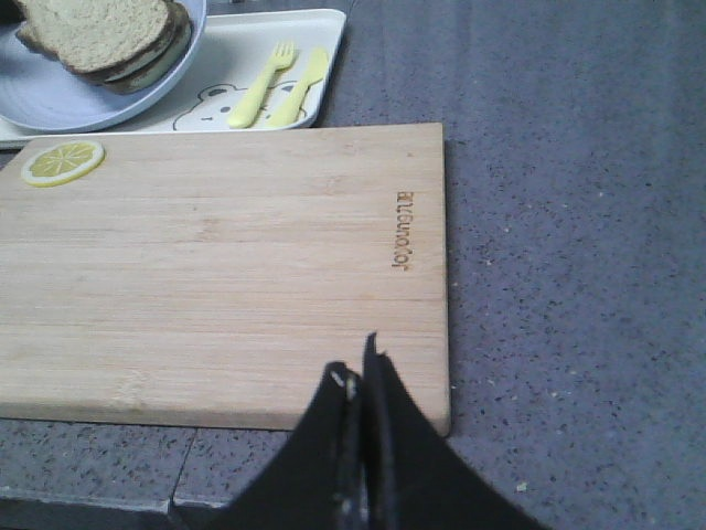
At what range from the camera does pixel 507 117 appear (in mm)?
426

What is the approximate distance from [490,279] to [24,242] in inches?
11.18

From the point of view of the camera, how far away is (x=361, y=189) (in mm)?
346

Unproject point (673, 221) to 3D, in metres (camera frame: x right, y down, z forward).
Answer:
(0.188, -0.018, 0.318)

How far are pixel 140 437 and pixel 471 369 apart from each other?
0.156m

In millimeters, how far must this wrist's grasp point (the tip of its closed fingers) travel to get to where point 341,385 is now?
19

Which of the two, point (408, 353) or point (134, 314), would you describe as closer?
point (408, 353)

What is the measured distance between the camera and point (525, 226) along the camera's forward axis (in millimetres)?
328

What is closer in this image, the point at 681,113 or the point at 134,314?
the point at 134,314

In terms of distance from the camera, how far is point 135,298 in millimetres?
294

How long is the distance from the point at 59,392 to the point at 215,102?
31.4 centimetres

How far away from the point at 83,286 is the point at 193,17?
29.7 centimetres

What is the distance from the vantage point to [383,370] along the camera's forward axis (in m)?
0.106

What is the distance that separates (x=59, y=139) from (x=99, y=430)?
0.277 metres

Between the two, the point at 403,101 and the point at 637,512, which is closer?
the point at 637,512

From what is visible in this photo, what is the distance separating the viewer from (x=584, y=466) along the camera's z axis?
0.218 m

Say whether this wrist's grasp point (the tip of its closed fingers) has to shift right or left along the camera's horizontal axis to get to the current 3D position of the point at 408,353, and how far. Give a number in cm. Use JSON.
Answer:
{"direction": "right", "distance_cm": 2.4}

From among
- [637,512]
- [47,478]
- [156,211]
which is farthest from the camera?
[156,211]

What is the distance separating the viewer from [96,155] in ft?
1.342

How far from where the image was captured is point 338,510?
65mm

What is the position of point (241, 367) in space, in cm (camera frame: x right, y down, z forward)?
(-5.0, 5.3, 25.3)

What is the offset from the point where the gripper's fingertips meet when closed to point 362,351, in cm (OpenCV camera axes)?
(0.3, 1.4, 13.5)

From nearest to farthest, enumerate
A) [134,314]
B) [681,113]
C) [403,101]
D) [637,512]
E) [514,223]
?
1. [637,512]
2. [134,314]
3. [514,223]
4. [681,113]
5. [403,101]

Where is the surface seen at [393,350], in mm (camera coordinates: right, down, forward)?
(20, 45, 250)

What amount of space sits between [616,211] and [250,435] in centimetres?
24.7

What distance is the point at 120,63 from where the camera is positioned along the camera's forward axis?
0.448m

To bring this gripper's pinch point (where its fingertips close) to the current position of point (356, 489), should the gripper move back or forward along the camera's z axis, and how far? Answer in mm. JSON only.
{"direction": "back", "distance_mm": 26}
